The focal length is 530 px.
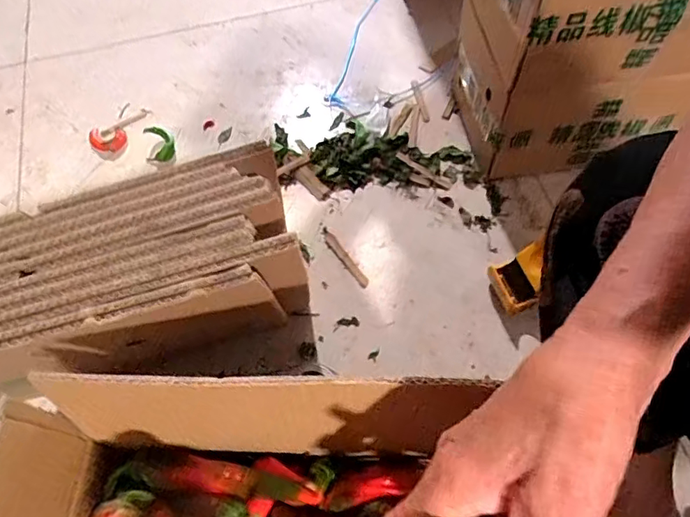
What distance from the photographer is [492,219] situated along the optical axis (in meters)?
0.745

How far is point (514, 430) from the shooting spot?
20.1cm

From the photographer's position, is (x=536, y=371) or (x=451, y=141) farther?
(x=451, y=141)

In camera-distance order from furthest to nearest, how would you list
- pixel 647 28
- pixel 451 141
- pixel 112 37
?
1. pixel 112 37
2. pixel 451 141
3. pixel 647 28

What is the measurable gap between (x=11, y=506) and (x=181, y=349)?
37.9cm

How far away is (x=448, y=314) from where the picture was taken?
0.698m

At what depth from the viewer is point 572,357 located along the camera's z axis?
20.2 cm

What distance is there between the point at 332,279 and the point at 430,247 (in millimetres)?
143

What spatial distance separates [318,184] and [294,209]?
57 millimetres

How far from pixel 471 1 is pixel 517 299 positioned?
14.94 inches

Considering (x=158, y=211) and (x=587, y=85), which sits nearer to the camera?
(x=158, y=211)

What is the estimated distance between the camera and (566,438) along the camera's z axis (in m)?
0.189

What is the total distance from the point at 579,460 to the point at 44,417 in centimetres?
29.3

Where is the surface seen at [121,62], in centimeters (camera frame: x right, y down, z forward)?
(-39.0, -34.2, 92.2)

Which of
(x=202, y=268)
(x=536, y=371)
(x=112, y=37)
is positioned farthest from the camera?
(x=112, y=37)

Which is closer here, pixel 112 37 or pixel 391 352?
pixel 391 352

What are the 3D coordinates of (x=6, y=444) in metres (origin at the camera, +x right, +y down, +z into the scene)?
(-0.180, 0.099, 0.281)

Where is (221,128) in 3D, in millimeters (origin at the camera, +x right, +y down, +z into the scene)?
(-197, -207, 844)

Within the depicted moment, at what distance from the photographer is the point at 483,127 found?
721 mm

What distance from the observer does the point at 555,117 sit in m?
0.661

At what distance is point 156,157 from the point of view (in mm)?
822

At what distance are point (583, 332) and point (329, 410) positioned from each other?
5.97 inches

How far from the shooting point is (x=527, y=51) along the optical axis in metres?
0.559
